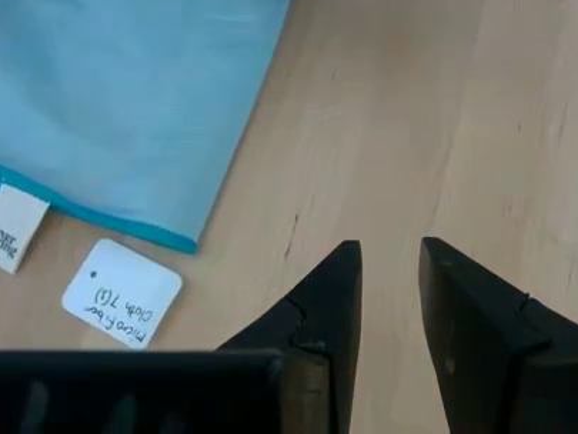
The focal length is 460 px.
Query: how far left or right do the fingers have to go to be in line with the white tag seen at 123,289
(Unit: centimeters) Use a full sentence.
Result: Seen from the wrist camera, the white tag seen at 123,289 is offset from the fingertips by 11.1 cm left.
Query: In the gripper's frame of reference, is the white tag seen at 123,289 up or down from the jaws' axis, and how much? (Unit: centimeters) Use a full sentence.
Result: In the gripper frame, the vertical correction needed to align with the white tag seen at 123,289 is 6.1 cm down.
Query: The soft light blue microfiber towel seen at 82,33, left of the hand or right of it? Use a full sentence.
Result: With respect to the fingers, the soft light blue microfiber towel seen at 82,33 is located on the left.
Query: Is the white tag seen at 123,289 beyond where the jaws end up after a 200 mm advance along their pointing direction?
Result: Nope
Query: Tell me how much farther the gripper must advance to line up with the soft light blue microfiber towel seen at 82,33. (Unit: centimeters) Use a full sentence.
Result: Looking down the gripper's axis, the fingertips are behind the soft light blue microfiber towel seen at 82,33 by 15.6 cm.
